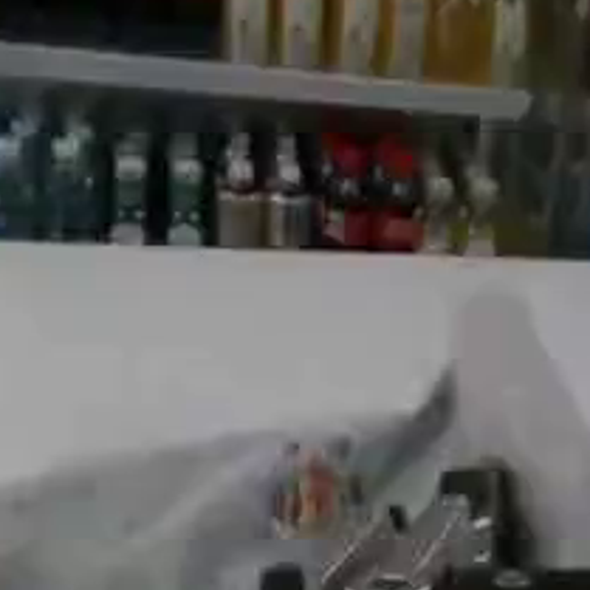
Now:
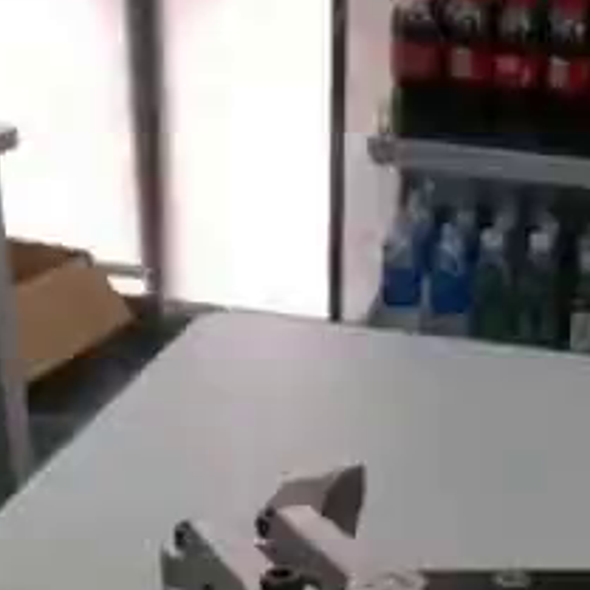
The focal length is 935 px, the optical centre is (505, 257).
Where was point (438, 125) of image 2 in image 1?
out of view
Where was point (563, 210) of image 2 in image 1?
[99, 115]
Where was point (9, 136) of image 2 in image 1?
out of view
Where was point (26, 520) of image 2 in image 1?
out of view
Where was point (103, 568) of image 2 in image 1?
out of view
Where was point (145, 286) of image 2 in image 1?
out of view
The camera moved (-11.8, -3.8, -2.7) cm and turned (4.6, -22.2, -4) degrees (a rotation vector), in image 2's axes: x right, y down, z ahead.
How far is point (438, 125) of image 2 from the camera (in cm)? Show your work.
Same point in image 1: out of view, so can't triangulate
Depth ~ 137.5 cm
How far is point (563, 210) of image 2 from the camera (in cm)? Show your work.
Same point in image 1: (99, 115)
Lens distortion: small
Without the rotation = (99, 115) rotated by (-4.6, 22.2, 4) degrees = (493, 187)
Disparity in x = 493 - 563 = -70 px
Pixels from centre = 493 - 505 = -12 px
Depth = (focal length * move right - pixels from centre * move ahead) / disparity = (935 * (-11.8) - (-12) * (-2.7)) / (-70) = (-11033 - 32.4) / (-70) = -11065.4 / (-70) = 158.1 cm
